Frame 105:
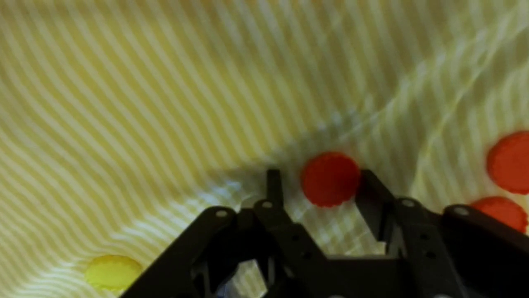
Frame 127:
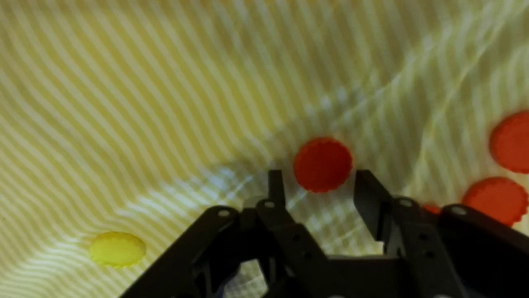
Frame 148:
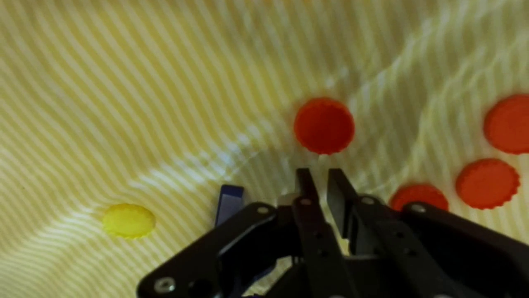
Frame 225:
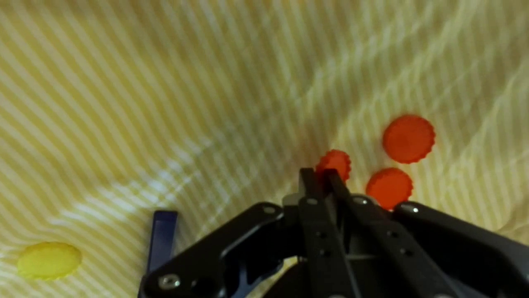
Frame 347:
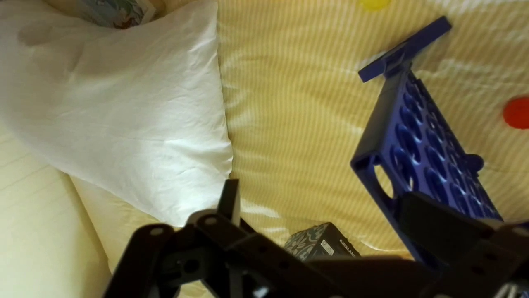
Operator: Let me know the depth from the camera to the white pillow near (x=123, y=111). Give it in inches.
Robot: 16.3 inches
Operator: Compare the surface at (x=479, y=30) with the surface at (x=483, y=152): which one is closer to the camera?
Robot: The surface at (x=479, y=30)
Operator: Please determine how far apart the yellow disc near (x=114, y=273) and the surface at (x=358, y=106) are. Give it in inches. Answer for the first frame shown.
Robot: 6.8 inches
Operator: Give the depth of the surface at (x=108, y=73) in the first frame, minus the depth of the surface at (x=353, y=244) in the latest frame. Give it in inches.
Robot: -15.0 inches
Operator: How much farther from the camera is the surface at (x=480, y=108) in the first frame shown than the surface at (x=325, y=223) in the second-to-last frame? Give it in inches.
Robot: 1.5 inches
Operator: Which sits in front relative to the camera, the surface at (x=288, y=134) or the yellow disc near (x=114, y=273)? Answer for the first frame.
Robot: The surface at (x=288, y=134)
